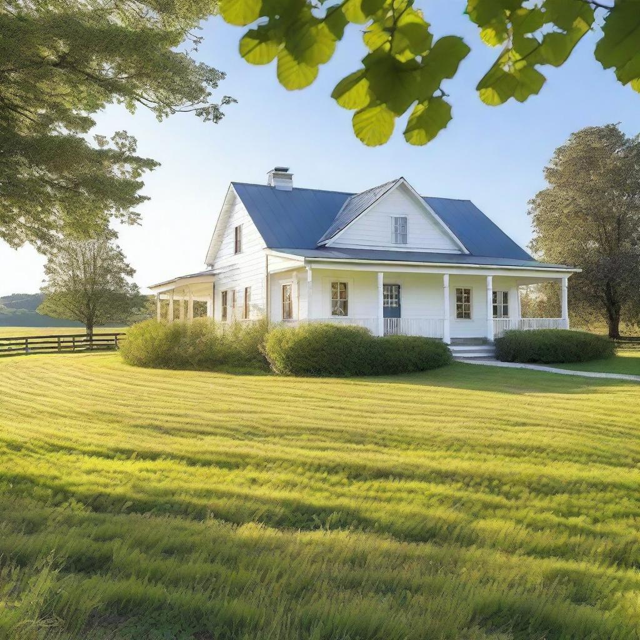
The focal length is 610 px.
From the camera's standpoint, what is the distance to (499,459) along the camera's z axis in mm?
7812

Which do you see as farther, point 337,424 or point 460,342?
point 460,342

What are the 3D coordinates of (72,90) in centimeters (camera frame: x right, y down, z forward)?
(-453, -420, 1123)

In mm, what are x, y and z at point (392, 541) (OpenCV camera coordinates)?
(541, 1660, 4590)

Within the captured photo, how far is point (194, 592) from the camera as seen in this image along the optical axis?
3217mm

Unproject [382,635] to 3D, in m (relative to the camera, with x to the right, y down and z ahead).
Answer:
(0.29, 1.47, 2.86)

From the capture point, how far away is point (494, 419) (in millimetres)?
10375

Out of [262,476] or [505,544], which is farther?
[262,476]

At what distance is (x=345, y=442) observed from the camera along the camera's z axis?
28.5 feet

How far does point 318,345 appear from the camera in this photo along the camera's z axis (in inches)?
734

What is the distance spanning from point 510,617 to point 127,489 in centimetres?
400

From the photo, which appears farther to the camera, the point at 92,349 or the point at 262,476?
the point at 92,349

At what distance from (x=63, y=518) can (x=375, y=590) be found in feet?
8.93

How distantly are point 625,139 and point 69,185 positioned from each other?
3495cm

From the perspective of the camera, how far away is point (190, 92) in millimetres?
11367

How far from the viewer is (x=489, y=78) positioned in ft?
6.83

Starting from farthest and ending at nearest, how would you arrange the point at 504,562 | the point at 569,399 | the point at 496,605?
the point at 569,399
the point at 504,562
the point at 496,605

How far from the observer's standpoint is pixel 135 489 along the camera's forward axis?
6027mm

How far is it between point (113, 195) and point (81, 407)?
4.26 m

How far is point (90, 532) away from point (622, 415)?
9.45 meters

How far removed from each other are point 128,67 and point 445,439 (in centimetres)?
820

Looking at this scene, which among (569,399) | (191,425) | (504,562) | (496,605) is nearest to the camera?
(496,605)

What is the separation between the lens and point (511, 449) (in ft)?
27.1
